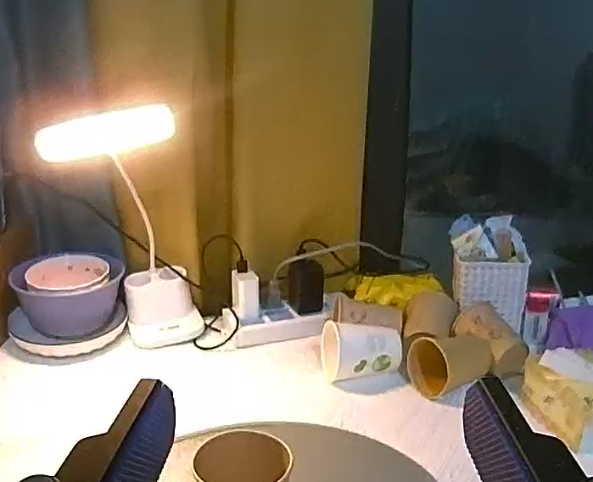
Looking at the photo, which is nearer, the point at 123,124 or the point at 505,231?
the point at 123,124

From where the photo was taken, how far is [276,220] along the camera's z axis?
72.1 cm

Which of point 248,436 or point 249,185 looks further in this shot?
point 249,185

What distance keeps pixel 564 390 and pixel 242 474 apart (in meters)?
0.323

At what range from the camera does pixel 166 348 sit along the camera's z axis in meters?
0.667

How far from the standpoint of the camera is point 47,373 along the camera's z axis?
0.586 meters

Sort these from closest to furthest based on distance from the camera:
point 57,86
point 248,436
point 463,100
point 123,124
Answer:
1. point 248,436
2. point 123,124
3. point 57,86
4. point 463,100

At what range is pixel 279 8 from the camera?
61.7 centimetres

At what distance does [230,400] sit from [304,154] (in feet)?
1.086

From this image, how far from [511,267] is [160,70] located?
1.684 ft

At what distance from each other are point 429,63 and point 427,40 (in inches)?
1.49

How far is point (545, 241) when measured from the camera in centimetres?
96.1

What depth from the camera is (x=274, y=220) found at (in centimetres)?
72.1

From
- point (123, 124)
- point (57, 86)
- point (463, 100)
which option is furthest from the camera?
point (463, 100)

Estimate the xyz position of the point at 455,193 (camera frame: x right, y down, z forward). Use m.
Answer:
(0.273, -0.082, 0.871)

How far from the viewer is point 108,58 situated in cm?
61.3

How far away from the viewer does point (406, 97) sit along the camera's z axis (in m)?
0.734

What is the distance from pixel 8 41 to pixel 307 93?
0.438 metres

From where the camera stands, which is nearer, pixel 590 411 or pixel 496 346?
pixel 590 411

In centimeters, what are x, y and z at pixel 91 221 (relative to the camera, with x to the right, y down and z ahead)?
(-30.1, -2.9, 72.8)

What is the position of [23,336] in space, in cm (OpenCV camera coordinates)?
(-36.2, 12.4, 61.9)

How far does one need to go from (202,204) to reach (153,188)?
0.072m

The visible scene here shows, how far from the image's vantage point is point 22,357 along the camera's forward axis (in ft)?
2.005
